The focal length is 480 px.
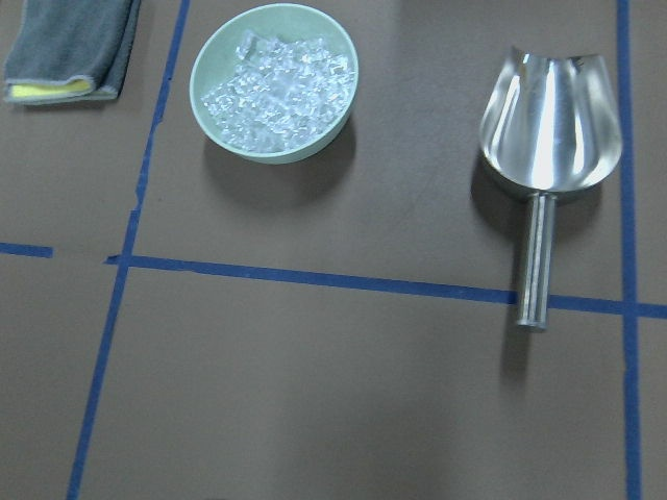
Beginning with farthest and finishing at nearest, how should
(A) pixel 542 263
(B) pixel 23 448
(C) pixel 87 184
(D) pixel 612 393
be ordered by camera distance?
(C) pixel 87 184 > (B) pixel 23 448 > (D) pixel 612 393 > (A) pixel 542 263

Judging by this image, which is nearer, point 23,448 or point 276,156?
point 276,156

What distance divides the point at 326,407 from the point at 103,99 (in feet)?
1.154

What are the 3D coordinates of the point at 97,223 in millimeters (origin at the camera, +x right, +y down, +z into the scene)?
(-211, -22, 429)

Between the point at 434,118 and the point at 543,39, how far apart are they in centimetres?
11.4

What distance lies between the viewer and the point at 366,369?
363 millimetres

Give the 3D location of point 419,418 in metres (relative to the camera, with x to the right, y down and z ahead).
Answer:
(0.061, 0.123, 0.349)

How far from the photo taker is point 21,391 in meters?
0.402

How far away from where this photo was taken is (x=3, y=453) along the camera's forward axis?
15.42 inches

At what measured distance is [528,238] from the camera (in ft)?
1.063

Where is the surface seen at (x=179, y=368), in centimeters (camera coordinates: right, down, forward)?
(-12.4, 9.6, 38.6)

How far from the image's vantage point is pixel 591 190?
1.215 ft

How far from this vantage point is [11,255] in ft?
1.427

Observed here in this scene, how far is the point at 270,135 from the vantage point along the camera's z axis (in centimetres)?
38.6

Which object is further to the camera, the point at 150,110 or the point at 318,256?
the point at 150,110

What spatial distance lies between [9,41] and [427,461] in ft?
1.847

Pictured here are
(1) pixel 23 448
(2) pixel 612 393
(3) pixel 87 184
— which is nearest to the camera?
(2) pixel 612 393

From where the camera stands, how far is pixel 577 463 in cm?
32.7

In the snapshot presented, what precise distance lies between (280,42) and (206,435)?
12.59 inches

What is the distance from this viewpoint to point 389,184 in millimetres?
396

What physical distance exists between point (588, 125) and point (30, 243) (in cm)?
47.5

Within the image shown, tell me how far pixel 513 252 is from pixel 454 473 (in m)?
0.166

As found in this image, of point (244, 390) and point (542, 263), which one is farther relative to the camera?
point (244, 390)
